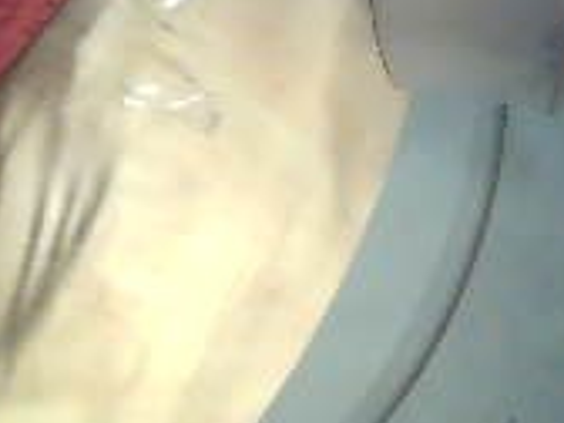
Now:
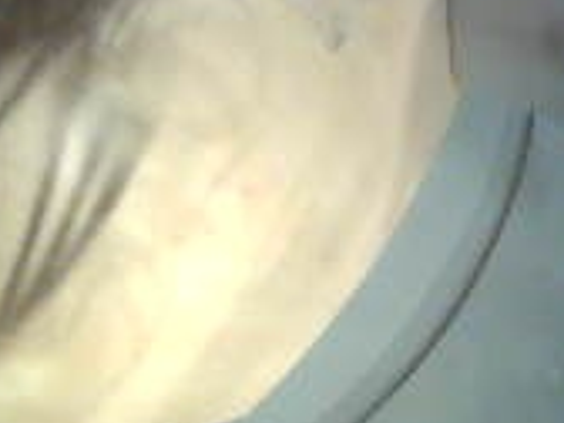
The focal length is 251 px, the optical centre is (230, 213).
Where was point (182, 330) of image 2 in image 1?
[151, 360]
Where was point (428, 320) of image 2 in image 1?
[434, 312]
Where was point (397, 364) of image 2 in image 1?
[410, 359]
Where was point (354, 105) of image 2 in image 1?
[266, 152]
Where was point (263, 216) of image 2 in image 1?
[195, 265]
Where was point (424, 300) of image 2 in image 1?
[428, 292]
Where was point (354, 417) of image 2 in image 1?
[375, 417]
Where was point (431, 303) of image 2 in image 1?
[435, 294]
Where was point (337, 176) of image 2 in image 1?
[266, 215]
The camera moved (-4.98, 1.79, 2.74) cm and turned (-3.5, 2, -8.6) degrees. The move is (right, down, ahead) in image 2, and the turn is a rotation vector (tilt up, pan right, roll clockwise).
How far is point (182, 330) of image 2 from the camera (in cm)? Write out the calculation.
In image 1: (151, 360)
Lens distortion: too large to triangulate
Estimated depth ~ 13.8 cm
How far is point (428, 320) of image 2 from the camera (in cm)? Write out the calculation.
In image 1: (434, 312)
Lens distortion: too large to triangulate
Estimated depth ~ 52.8 cm
